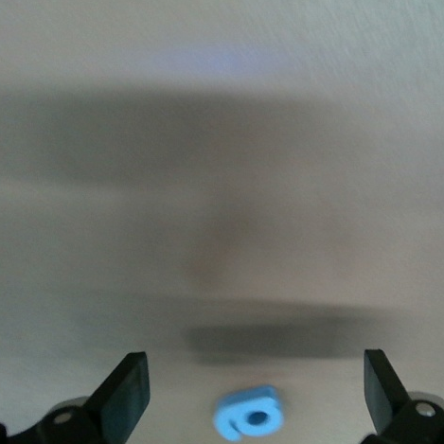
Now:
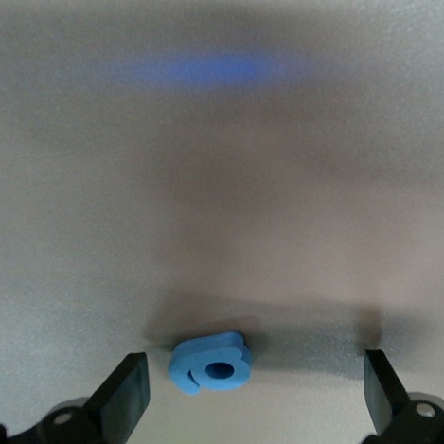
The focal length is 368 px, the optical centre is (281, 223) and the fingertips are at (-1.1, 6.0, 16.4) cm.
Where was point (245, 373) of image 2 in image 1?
[279, 419]
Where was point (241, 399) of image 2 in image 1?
[278, 440]
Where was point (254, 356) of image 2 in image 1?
[284, 405]
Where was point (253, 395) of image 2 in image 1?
[286, 435]
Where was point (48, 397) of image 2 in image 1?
out of view
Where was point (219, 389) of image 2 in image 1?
[258, 434]
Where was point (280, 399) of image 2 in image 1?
[309, 435]
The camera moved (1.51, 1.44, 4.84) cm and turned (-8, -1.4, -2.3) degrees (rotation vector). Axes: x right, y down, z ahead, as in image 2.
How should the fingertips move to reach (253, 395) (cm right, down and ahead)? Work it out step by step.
Match in image 1: (286, 435)
Lens distortion: small
Corrected for the turn = (286, 435) rotated by (8, 1.4, 2.3) degrees = (287, 372)
Disparity in x = 287 − 253 = 34 px
Pixels from centre = 287 − 281 = 6 px
Depth = (focal length × move right − pixels from centre × move ahead) / disparity = (368 × 1.51 − 6 × 4.84) / 34 = (555.68 − 29.04) / 34 = 526.64 / 34 = 15.5 cm
Right of the camera = (x − centre x) × depth / focal length = (253 − 281) × 15.5 / 368 = -1.2 cm
Down from the camera = (y − centre y) × depth / focal length = (395 − 223) × 15.5 / 368 = 7.2 cm
From the fingertips = (right, down, depth) − fingertips = (-1.2, 7.2, 15.5) − (-1.1, 6.0, 16.4) = (-0.1, 1.2, -0.9) cm
Between the fingers? maybe
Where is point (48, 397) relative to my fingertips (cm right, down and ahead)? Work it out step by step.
Match in image 1: out of view, so can't triangulate
Depth ≈ 16.4 cm
Right of the camera ≈ -10.5 cm
Down from the camera ≈ 7.9 cm
From the fingertips = (right, down, depth) − fingertips = (-10.5, 7.9, 16.4) − (-1.1, 6.0, 16.4) = (-9.4, 1.9, 0.0) cm
Between the fingers? no
